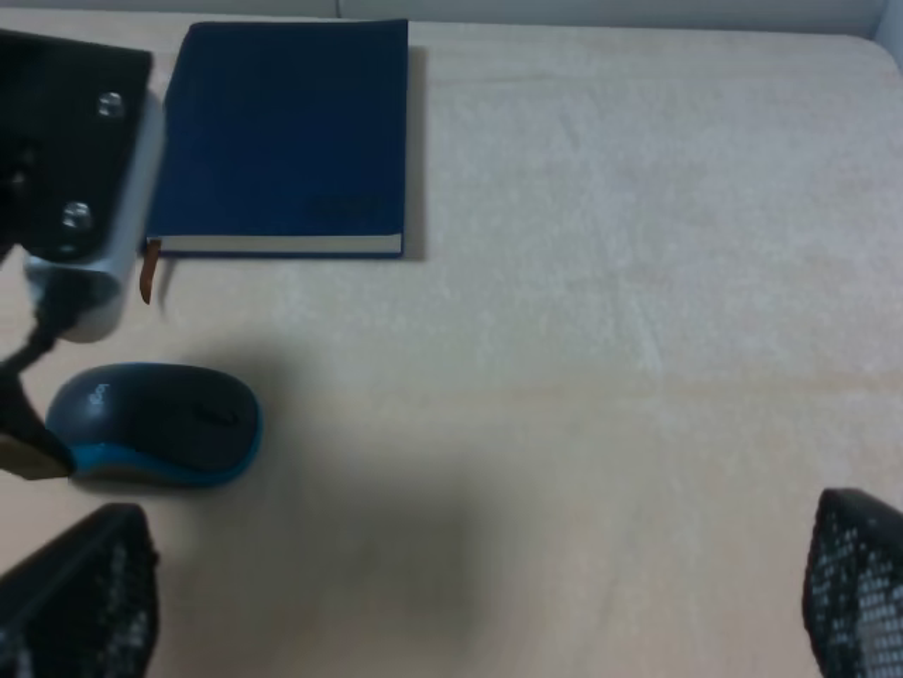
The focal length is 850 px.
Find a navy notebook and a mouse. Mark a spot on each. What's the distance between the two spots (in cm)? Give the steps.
Navy notebook: pixel (287, 113), depth ≈ 54.2 cm
Mouse: pixel (136, 423), depth ≈ 37.1 cm
Gap in the image plane ≈ 18.3 cm
Depth gap = 54.2 - 37.1 = 17.1 cm
Distance = sqrt(gap in the image plane^2 + depth gap^2) = sqrt(18.3^2 + 17.1^2) = 25.0 cm
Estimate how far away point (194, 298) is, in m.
0.472
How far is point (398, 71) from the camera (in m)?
0.573
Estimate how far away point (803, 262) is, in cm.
50.0
